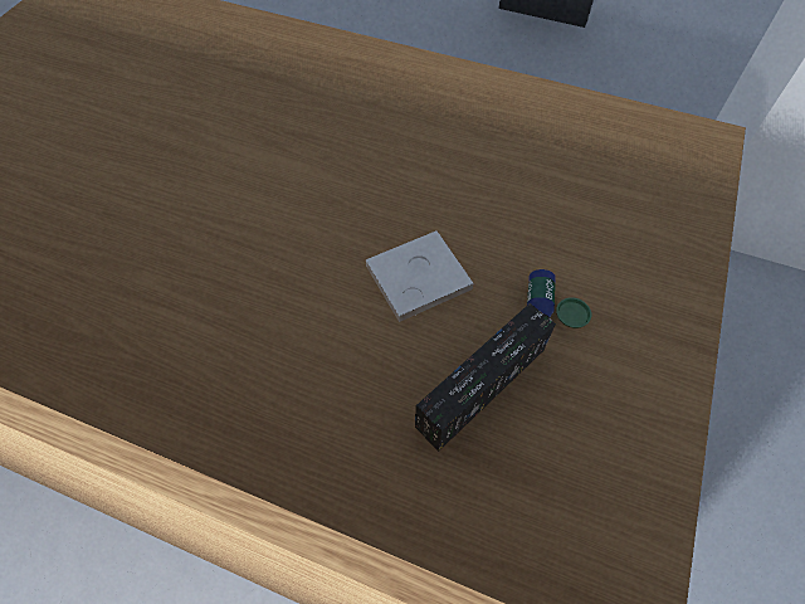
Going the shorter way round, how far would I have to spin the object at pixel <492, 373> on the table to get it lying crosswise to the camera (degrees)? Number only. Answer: 43
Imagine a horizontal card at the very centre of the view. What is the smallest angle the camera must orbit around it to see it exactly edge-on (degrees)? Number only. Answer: 58
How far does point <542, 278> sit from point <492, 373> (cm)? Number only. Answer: 23
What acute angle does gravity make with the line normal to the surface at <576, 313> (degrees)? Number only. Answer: 0
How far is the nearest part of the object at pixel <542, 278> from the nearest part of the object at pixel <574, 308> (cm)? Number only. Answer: 1
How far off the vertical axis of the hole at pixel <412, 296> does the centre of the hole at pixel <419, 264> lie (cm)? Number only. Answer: 7
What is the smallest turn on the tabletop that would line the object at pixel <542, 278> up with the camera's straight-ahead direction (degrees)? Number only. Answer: 10
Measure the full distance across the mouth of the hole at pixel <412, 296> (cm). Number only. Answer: 4
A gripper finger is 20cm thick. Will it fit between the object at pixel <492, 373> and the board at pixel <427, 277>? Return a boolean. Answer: false
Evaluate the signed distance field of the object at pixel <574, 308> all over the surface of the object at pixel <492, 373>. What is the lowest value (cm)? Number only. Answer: 6
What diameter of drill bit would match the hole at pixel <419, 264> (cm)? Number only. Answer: 4
